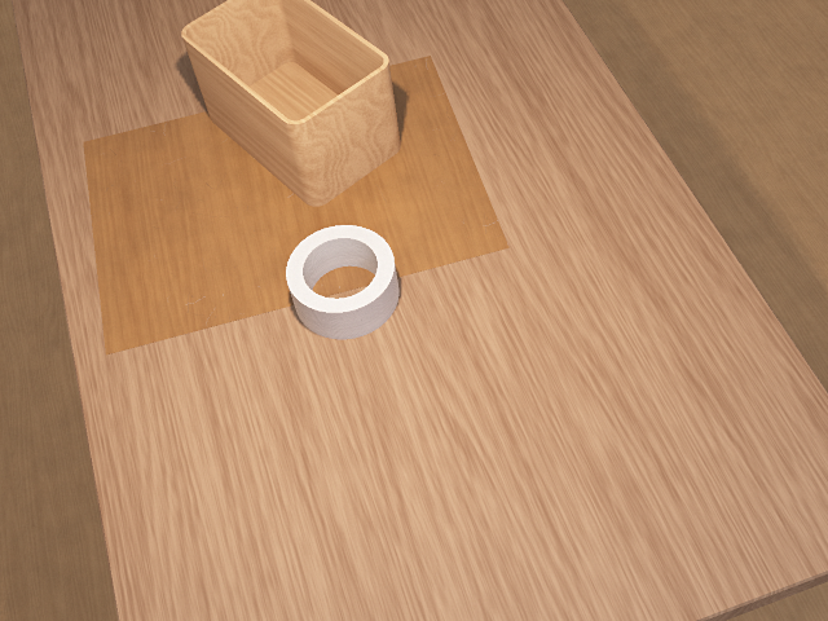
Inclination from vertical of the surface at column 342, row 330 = 0°
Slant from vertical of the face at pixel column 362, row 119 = 0°
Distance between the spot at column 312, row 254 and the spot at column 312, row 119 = 5.4 inches
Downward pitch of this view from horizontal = 55°
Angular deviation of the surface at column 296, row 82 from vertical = 90°
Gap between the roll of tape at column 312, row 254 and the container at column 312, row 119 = 2.9 inches
